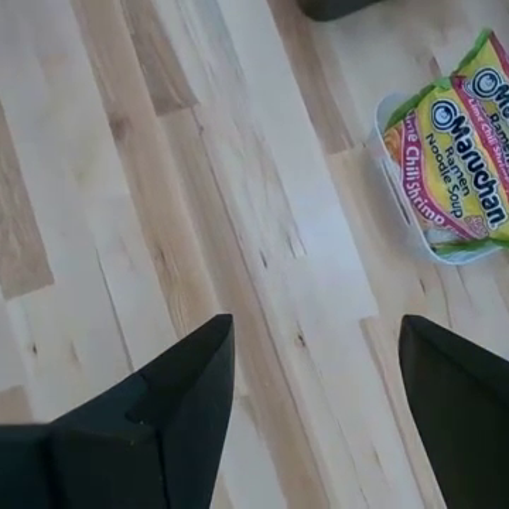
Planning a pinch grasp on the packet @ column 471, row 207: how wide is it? About 7.0 centimeters.
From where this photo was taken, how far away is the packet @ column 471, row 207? About 31.8 centimeters.
